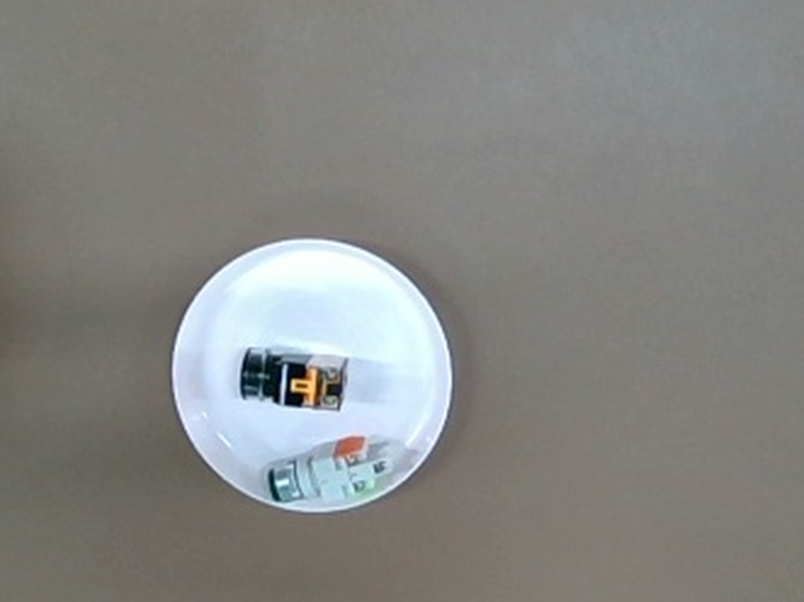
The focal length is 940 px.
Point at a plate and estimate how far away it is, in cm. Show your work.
Location: (307, 297)
Endpoints: (173, 376), (450, 376)
Size in the image = 450 - 173 = 277 px
True size ≈ 18.4 cm
Depth = focal length * true size / size in the image = 940 * 18.4 / 277 = 62.4 cm
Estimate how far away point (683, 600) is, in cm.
66.0
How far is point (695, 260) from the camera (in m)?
0.614
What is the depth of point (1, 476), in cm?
66.1
